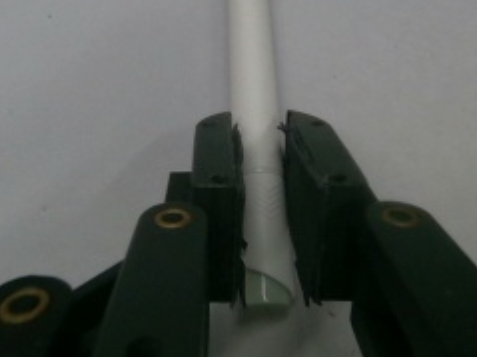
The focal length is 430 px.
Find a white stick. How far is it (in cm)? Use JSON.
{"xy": [268, 258], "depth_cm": 8.1}
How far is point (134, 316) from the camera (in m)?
0.052
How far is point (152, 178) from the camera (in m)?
0.115
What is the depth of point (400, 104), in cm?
12.2
